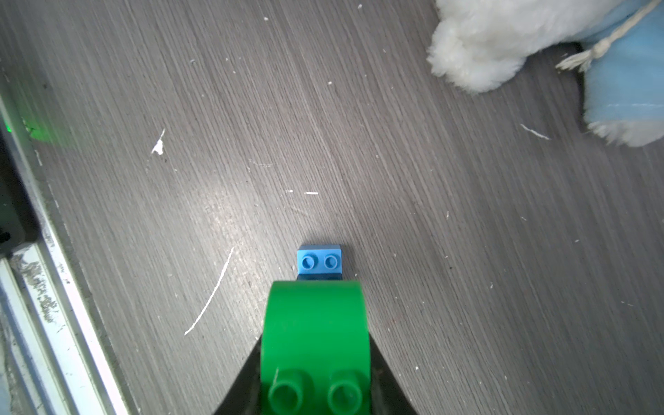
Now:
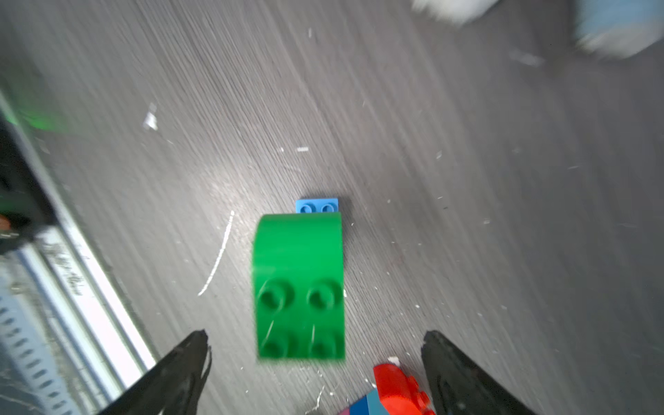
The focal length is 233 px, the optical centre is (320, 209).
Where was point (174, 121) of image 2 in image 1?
[182, 150]
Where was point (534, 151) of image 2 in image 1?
[540, 221]
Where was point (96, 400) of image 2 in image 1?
out of view
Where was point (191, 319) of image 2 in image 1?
[172, 360]
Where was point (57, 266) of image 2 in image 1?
[30, 287]
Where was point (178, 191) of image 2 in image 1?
[177, 221]
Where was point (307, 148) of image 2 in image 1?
[317, 193]
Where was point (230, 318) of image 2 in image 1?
[215, 363]
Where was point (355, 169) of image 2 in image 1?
[364, 219]
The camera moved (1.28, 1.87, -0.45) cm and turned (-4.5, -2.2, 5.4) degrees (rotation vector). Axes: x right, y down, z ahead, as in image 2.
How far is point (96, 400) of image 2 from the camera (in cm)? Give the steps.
Match in image 1: out of view, so can't triangulate
Depth ≈ 22.3 cm
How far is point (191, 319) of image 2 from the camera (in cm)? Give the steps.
Match in image 1: (172, 360)
Lens distortion: small, but non-square pixels can throw off triangulation
Depth ≈ 20.8 cm
